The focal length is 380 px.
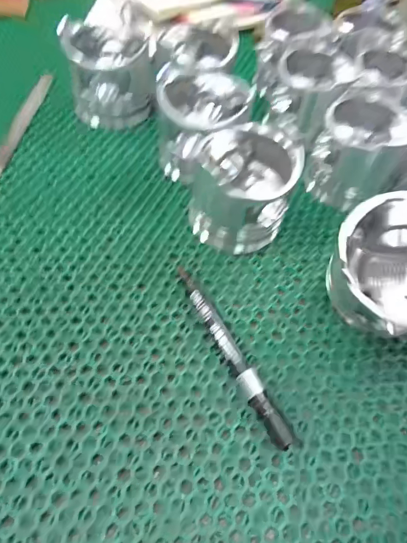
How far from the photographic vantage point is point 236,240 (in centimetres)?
37.6

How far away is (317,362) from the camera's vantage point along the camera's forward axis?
30.8 centimetres

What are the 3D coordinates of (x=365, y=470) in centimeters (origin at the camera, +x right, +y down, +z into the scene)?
(11.5, 14.1, 26.9)

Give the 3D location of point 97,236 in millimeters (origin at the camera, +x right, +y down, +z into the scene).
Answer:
(-101, -34, 361)

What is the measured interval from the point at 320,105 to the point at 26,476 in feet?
1.420

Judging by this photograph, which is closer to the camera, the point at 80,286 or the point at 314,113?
the point at 80,286

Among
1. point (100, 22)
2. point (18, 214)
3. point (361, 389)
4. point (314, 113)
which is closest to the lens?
point (361, 389)

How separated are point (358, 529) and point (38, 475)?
0.707 feet

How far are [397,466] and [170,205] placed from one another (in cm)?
29.4

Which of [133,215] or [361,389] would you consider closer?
[361,389]

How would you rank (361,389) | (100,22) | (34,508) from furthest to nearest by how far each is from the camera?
(100,22) → (361,389) → (34,508)

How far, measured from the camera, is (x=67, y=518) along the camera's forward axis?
241 millimetres

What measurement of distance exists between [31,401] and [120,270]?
0.126 metres

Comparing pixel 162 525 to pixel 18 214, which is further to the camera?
pixel 18 214

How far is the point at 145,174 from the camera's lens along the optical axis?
41.2cm

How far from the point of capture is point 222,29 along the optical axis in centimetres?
42.3

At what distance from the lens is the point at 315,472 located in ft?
0.874

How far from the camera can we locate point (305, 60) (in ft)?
1.461

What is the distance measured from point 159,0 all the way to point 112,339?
20.41 inches

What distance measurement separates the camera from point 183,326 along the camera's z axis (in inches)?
12.49

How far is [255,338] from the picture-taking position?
1.034ft

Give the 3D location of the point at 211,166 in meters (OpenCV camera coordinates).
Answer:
(0.007, -0.096, 0.344)

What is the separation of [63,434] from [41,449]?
0.054 feet
